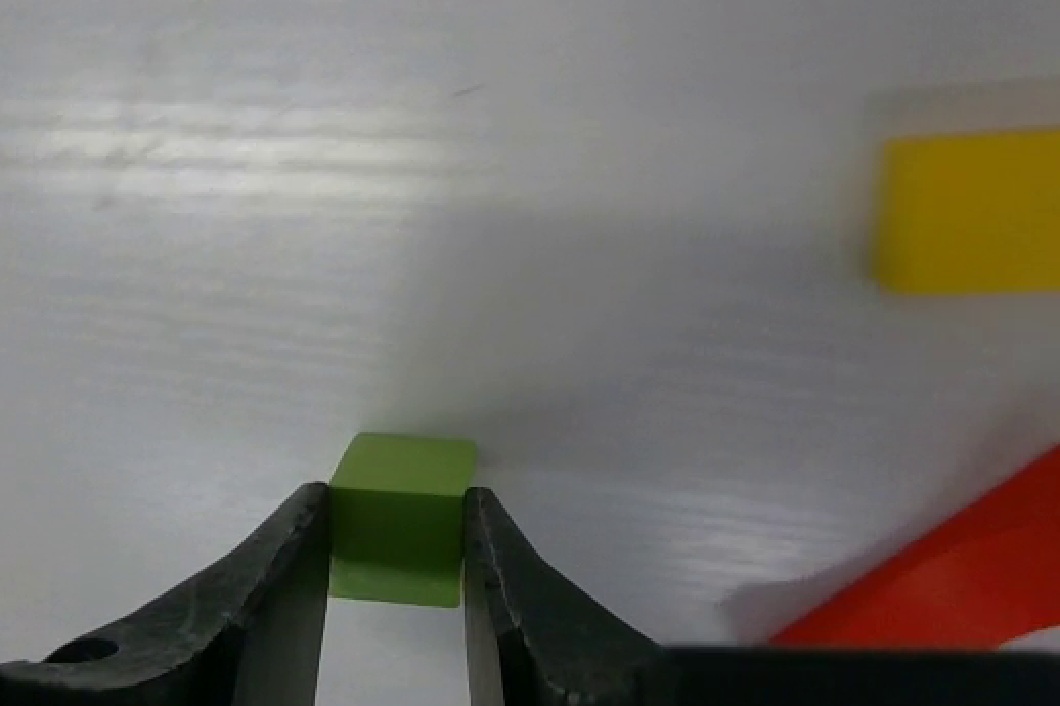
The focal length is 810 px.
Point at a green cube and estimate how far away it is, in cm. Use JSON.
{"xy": [398, 486], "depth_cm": 14.3}
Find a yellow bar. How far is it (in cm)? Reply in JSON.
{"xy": [970, 203], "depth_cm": 13.0}
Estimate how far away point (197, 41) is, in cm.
14.5
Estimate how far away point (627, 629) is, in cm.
8.4
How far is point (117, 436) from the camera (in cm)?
17.4
